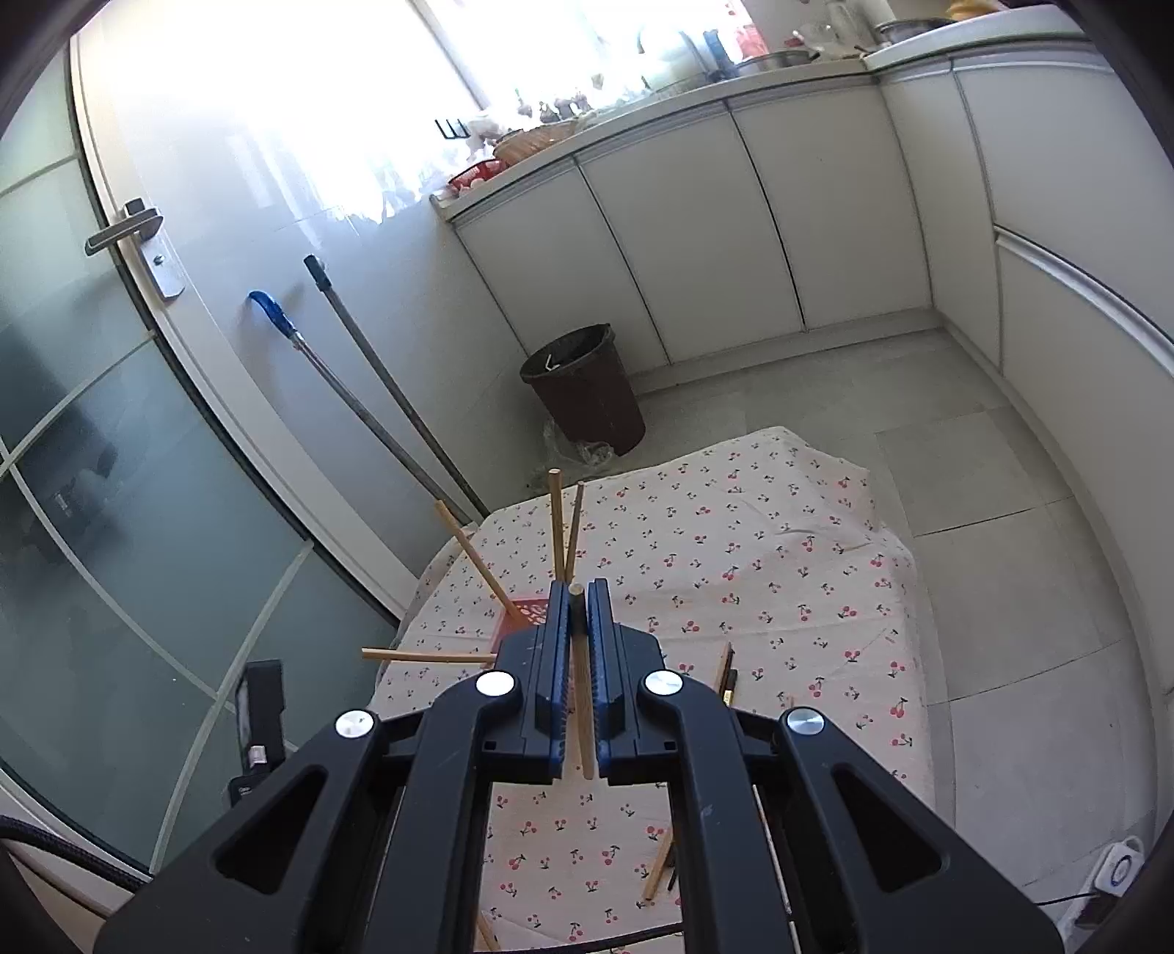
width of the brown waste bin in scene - 221 mm
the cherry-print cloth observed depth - 412 mm
